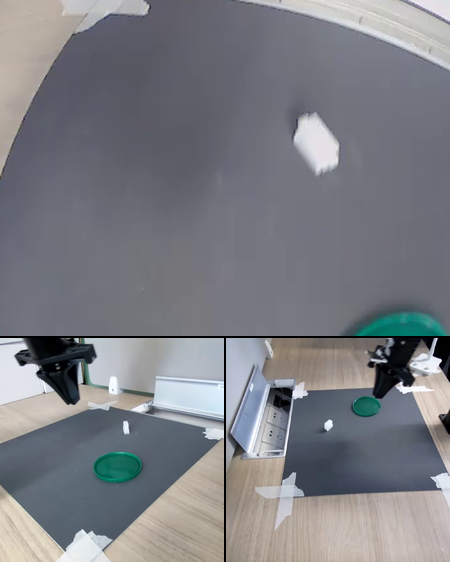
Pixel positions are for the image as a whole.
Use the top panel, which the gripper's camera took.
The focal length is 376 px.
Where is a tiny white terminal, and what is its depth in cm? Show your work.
Position in the image: (317, 142)
Endpoints: (298, 119), (334, 168)
Apparent size = √((334 − 298)² + (168 − 119)²) = 61 px
True size ≈ 3.3 cm
Distance from the camera = focal length × true size / apparent size = 376 × 3.3 / 61 = 20.3 cm
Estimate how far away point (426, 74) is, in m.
0.242
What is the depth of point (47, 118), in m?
0.214
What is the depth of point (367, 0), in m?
0.301
